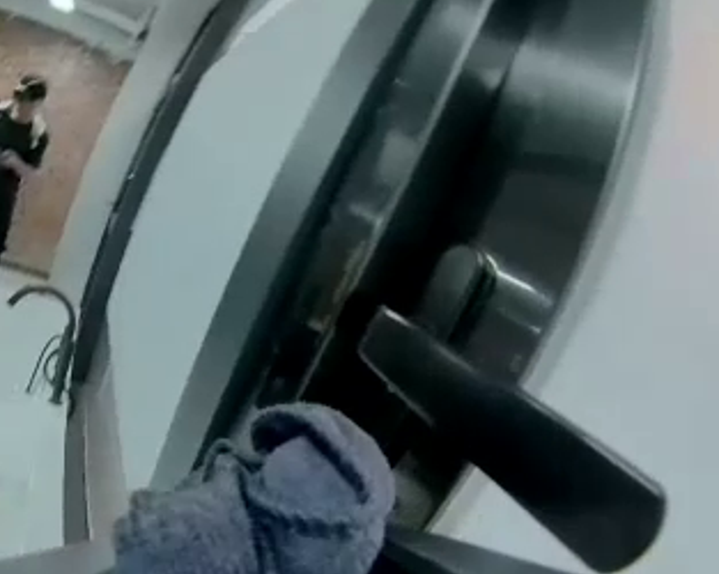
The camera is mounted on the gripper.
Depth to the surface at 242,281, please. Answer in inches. 8.8 inches
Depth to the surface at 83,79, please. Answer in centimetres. 240.9 centimetres
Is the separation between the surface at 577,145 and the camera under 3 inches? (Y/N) N
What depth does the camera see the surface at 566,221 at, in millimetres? 152 millimetres
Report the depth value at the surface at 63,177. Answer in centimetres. 240.8 centimetres
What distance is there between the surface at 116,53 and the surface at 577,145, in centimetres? 391.0 centimetres
